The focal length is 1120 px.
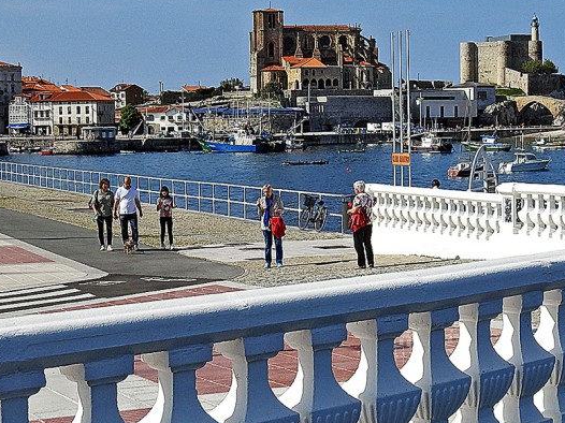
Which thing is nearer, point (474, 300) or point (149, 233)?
point (474, 300)

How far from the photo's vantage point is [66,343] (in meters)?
3.43

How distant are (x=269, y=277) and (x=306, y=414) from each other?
1243 cm

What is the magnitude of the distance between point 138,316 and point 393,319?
41.0 inches

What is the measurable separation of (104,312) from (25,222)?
24.5m

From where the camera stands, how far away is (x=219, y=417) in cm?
389

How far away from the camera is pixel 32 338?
11.1ft

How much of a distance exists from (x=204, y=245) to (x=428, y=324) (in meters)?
18.0

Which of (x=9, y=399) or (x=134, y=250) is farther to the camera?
(x=134, y=250)

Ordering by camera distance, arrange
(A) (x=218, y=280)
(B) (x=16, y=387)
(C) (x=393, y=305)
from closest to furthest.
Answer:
(B) (x=16, y=387) → (C) (x=393, y=305) → (A) (x=218, y=280)

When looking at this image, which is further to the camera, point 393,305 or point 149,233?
point 149,233

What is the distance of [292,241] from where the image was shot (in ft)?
75.2

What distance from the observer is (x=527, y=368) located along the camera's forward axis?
4649 millimetres

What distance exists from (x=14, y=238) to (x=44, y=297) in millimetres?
9163

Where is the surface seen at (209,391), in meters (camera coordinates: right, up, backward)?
(-0.45, -1.12, -7.02)

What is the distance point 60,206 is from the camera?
33596 millimetres

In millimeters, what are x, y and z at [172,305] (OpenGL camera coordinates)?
(-364, -313, -3780)

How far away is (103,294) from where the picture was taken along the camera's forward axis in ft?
47.6

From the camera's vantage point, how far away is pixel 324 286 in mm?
4047

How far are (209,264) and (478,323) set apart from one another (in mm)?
14201

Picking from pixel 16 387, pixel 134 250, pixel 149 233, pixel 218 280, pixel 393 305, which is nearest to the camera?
pixel 16 387

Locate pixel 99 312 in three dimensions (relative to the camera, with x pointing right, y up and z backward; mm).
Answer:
(-594, -331, -3720)

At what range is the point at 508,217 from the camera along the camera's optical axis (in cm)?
1660
